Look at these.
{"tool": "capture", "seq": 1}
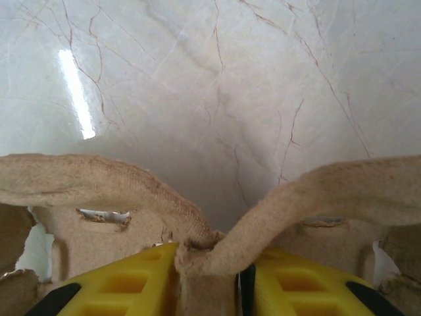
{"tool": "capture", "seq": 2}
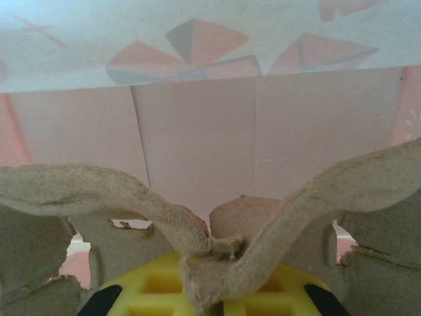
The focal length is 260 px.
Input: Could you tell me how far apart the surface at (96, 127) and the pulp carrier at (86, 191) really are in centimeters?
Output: 9.5 cm
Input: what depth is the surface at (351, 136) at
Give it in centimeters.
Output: 14.2 cm
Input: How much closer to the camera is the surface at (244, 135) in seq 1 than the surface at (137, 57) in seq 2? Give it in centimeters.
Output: 2.6 cm
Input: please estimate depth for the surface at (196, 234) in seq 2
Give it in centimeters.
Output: 6.0 cm
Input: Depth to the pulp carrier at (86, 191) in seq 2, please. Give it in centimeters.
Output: 6.0 cm
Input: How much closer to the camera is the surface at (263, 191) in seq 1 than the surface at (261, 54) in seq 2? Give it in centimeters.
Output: 2.1 cm
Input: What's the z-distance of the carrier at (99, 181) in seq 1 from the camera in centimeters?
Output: 6.7 cm
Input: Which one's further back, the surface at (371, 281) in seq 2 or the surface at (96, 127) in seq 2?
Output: the surface at (96, 127) in seq 2
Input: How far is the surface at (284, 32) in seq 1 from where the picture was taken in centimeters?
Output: 9.6 cm
